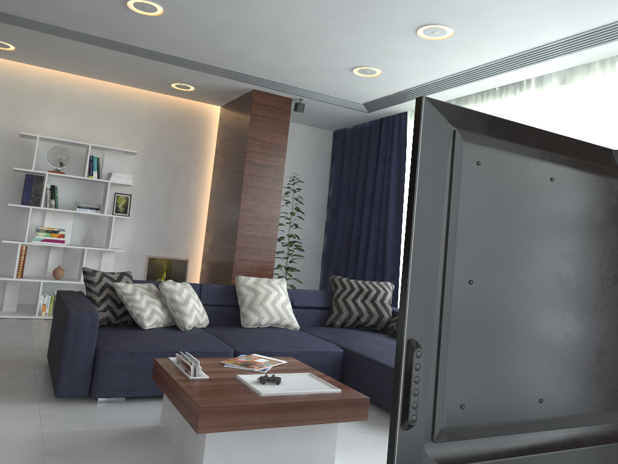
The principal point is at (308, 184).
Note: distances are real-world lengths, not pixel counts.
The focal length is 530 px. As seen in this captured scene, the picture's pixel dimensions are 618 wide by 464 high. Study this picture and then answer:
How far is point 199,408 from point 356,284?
9.28 feet

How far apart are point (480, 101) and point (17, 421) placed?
4372 mm

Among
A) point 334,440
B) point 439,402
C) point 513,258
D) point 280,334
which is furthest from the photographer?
point 280,334

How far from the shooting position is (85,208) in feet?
18.3

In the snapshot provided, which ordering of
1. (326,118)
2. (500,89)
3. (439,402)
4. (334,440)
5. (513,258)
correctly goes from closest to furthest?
(439,402) → (513,258) → (334,440) → (500,89) → (326,118)

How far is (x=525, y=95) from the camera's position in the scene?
454 cm

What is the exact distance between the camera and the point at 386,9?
3446mm

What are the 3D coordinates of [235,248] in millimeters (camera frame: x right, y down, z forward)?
(-742, 649, 5395)

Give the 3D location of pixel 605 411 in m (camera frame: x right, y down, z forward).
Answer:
(0.62, 0.47, 1.11)

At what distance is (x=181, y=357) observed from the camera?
8.75 feet

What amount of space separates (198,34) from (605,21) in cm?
286

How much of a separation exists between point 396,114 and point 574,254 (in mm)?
5074

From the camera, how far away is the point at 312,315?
15.2 ft

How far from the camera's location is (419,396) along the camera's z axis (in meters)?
0.90

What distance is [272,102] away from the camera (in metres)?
5.67

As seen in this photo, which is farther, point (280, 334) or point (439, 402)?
point (280, 334)

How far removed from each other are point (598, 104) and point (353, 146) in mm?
3172

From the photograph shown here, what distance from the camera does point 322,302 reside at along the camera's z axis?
4747 mm

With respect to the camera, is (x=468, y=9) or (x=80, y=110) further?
(x=80, y=110)

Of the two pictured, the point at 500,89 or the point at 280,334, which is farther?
the point at 500,89

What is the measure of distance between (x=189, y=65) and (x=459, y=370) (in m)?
4.53

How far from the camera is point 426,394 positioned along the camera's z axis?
901mm

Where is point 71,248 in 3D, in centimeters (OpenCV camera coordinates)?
(-255, 69, 573)
